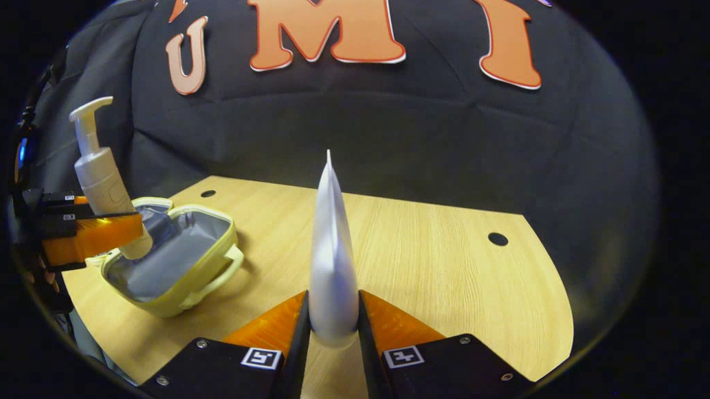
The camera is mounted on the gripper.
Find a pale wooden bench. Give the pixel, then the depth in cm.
(436, 266), 36.1 cm
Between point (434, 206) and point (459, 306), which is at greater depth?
Given point (434, 206) and point (459, 306), the farther one from the lens is point (434, 206).
